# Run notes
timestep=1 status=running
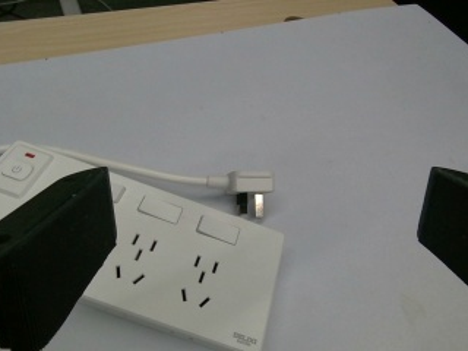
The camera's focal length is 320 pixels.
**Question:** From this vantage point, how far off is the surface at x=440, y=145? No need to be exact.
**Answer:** 0.36 metres

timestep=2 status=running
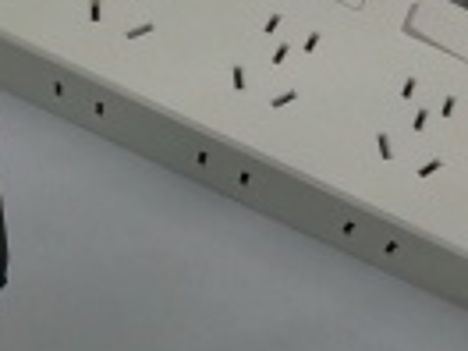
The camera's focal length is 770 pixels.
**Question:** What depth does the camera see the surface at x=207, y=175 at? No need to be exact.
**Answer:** 0.22 metres

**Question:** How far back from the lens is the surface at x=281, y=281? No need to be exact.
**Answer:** 0.21 metres

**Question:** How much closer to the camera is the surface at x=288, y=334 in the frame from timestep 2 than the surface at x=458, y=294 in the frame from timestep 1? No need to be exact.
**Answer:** 0.06 metres

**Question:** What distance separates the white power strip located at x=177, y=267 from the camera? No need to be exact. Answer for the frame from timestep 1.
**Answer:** 0.21 metres

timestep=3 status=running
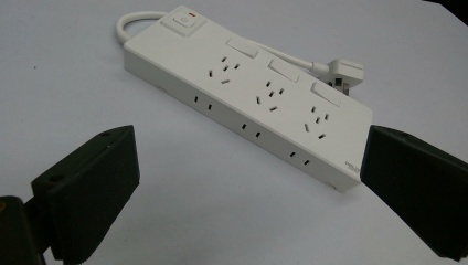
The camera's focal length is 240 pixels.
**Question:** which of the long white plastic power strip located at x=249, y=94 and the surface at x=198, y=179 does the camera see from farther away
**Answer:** The long white plastic power strip located at x=249, y=94

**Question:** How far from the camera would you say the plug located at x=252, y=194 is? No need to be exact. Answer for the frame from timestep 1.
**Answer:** 0.26 metres

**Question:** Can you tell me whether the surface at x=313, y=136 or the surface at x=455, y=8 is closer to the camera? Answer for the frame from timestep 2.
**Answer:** The surface at x=313, y=136

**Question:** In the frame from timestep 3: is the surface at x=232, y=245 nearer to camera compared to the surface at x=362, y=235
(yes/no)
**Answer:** Yes

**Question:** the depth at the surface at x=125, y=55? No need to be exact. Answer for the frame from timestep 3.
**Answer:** 0.19 metres

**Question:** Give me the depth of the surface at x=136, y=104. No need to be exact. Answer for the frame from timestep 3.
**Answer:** 0.19 metres

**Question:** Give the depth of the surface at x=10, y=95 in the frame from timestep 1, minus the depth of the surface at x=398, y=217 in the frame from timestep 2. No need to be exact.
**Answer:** 0.09 metres

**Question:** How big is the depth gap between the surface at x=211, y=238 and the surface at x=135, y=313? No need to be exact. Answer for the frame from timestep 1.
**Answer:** 0.03 metres

